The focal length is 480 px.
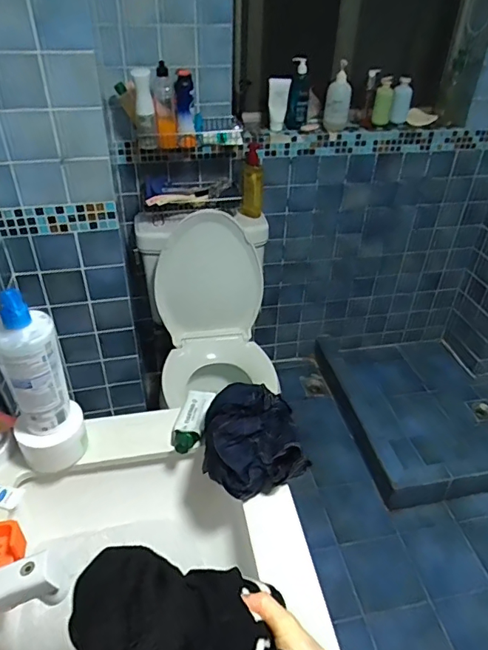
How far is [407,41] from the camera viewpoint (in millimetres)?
1543

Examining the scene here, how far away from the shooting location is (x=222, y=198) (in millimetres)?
1506

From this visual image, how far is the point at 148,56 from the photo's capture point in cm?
133.9

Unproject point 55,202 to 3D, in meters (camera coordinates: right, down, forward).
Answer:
(-0.423, -0.274, 1.075)

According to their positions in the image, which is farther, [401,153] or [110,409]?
[401,153]

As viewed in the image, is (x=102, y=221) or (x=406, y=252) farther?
(x=406, y=252)

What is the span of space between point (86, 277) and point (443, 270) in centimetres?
147.9

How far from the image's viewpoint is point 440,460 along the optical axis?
164.5cm

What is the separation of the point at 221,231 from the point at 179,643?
1.223 m

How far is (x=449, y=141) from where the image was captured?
1641 millimetres

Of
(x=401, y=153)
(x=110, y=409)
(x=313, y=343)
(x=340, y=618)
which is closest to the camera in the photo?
(x=340, y=618)

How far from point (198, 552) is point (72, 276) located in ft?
2.521

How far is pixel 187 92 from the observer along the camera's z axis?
1277 mm

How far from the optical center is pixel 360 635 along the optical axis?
1.251m

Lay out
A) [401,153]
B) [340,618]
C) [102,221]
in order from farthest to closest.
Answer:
1. [401,153]
2. [340,618]
3. [102,221]

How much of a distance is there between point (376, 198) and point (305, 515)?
112.6cm

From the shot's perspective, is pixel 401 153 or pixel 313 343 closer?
pixel 401 153

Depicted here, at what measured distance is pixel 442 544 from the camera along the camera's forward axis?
1466mm

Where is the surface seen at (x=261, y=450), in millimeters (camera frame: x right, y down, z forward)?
(22, 162, 619)

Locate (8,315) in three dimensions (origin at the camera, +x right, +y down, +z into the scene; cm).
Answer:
(-26.1, -1.0, 53.1)

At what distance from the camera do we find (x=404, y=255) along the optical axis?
1.902 meters

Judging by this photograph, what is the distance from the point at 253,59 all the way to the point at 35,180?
90.2 centimetres

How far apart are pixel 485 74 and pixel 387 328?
40.32 inches
